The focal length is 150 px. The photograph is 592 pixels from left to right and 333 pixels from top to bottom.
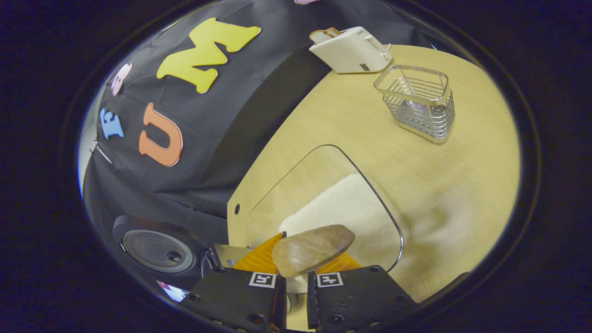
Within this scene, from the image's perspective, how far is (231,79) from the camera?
40.4 cm

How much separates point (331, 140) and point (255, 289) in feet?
1.18

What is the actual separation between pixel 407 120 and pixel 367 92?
187mm

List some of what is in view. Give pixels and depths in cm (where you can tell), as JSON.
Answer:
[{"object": "clear rice tray", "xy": [323, 203]}, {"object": "wooden spoon", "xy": [312, 249]}, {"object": "wire chopstick holder", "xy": [418, 106]}, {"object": "table", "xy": [416, 185], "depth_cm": 17.7}]

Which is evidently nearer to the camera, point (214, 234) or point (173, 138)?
point (173, 138)

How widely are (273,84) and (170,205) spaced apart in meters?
0.97

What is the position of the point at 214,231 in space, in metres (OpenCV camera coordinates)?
(-0.550, 0.405, 0.892)

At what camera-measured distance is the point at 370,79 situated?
0.30 metres

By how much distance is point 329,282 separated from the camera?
6.5 cm

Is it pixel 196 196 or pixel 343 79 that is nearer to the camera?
pixel 343 79

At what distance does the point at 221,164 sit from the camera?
68.9cm

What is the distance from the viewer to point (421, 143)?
0.18 meters

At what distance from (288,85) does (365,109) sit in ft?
1.13

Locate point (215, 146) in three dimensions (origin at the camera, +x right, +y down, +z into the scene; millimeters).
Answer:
(-352, -170, 604)

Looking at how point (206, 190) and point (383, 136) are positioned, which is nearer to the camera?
point (383, 136)

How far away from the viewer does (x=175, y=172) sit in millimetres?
629

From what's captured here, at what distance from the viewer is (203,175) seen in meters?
0.70

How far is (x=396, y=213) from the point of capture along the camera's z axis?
18.9cm
